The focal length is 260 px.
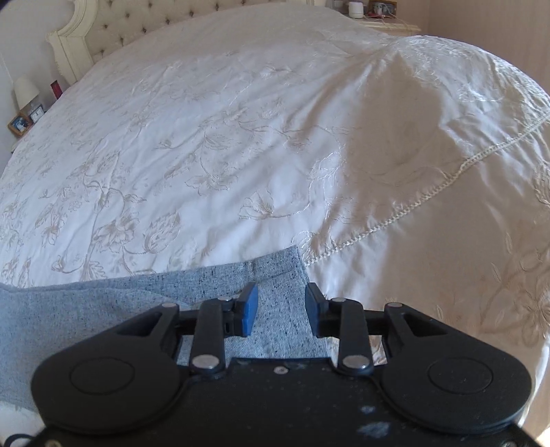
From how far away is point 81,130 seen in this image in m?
0.565

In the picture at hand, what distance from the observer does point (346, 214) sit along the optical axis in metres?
0.278

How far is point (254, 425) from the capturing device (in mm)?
38

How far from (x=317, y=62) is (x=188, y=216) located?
1.580 ft

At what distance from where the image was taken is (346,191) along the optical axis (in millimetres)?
297

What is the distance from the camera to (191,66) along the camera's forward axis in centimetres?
70.1

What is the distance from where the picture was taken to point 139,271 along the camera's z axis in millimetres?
273

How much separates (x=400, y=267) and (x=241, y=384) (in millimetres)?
215

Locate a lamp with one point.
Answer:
(24, 92)

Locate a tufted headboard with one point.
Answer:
[113, 31]

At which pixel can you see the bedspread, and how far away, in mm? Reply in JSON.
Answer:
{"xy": [206, 137], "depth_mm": 411}

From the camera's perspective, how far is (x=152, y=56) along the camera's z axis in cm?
91.9

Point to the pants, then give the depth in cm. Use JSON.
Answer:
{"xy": [275, 275], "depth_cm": 24.8}

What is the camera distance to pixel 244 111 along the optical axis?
1.441 feet

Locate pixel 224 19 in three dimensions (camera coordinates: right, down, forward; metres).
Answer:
(-0.295, -1.060, 0.953)

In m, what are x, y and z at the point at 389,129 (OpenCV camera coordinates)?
(0.148, -0.136, 0.315)

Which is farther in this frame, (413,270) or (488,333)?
(413,270)

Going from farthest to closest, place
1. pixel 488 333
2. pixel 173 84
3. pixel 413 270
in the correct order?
1. pixel 173 84
2. pixel 413 270
3. pixel 488 333

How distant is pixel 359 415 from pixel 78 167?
639 millimetres

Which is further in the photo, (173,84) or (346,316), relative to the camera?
(173,84)

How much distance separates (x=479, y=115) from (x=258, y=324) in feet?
1.113
